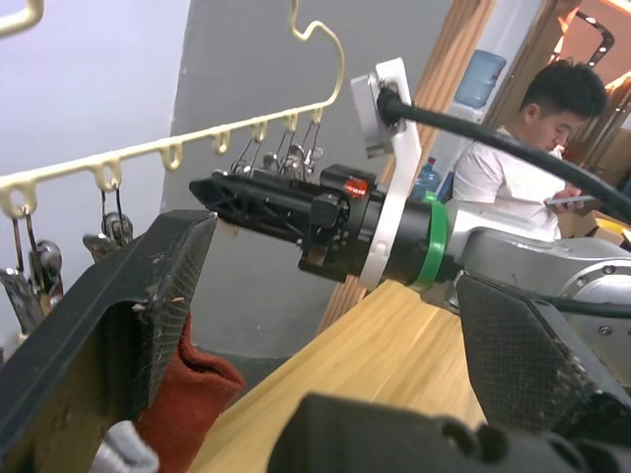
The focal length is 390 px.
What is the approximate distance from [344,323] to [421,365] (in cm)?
11.9

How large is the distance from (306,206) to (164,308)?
14.3 cm

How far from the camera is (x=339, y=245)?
0.21 m

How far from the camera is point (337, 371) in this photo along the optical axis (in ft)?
1.59

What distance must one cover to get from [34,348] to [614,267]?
0.736 feet

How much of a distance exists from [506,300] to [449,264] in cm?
13.5

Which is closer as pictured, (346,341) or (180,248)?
(180,248)

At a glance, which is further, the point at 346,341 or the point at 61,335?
the point at 346,341

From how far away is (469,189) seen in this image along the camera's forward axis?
1.03 meters

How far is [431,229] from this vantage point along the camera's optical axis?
0.21m

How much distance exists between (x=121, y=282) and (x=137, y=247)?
1.0 cm

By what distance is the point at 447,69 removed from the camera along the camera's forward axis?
1.850ft

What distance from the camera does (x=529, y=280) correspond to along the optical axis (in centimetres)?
19.9

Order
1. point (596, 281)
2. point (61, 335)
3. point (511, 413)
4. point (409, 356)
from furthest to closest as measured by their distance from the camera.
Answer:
point (409, 356) → point (596, 281) → point (511, 413) → point (61, 335)

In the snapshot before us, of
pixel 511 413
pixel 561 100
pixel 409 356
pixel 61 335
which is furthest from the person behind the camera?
pixel 561 100

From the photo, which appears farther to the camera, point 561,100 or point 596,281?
point 561,100

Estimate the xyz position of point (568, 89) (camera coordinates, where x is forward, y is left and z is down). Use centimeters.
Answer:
(93.2, -61.1, -35.4)

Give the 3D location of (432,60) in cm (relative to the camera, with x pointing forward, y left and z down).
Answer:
(57.4, -17.4, -25.9)

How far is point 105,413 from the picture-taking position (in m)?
0.06

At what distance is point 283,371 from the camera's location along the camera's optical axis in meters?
0.47

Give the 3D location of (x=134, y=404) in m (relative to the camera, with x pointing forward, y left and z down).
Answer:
(0.068, 0.032, 0.030)

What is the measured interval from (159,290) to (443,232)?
17.5 cm

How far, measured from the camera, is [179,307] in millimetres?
73
